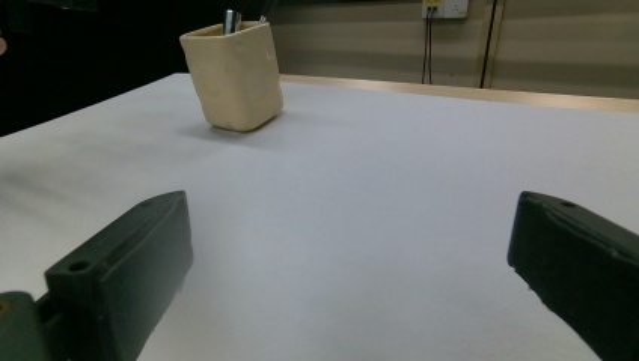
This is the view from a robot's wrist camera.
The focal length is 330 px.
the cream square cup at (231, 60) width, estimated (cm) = 9.6
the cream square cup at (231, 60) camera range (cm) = 33.4
